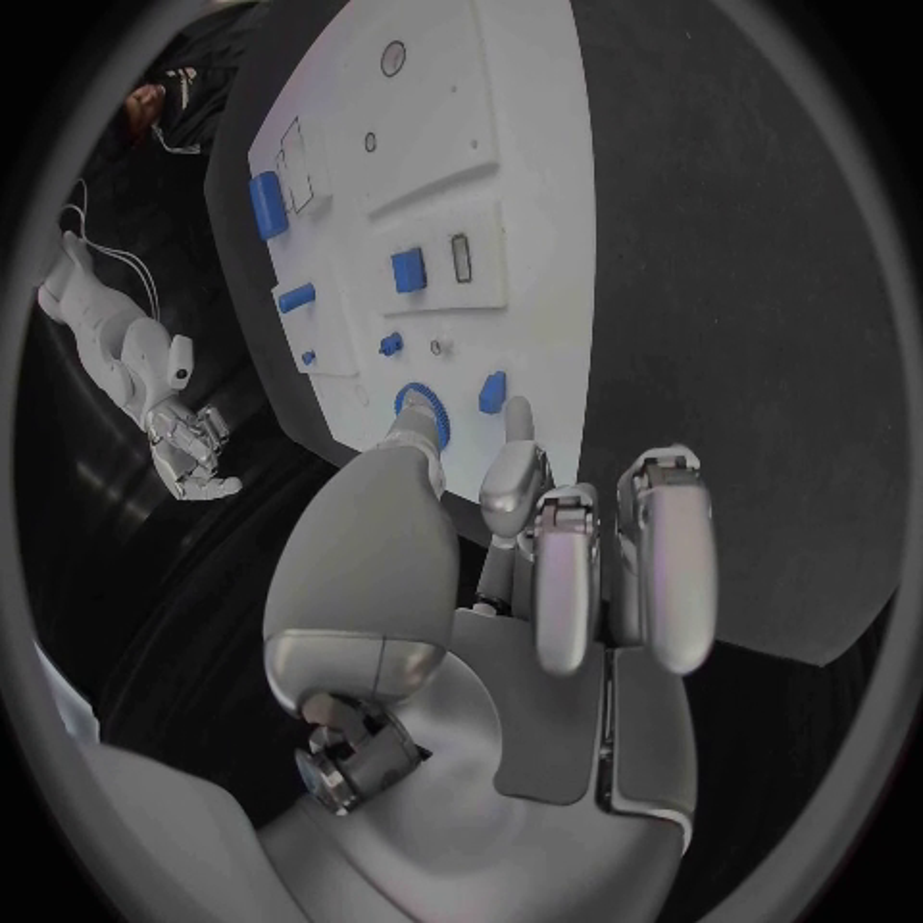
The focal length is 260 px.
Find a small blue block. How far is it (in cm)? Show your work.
Pixel: (408, 268)
Opposite edges: (406, 252), (413, 292)
Size in the image = √((413 - 406)² + (292 - 252)²) = 41 px
True size ≈ 2.2 cm
Depth = focal length · true size / size in the image = 260 · 2.2 / 41 = 14.0 cm
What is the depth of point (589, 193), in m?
0.094
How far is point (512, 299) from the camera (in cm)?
14.6
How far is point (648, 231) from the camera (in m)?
0.091
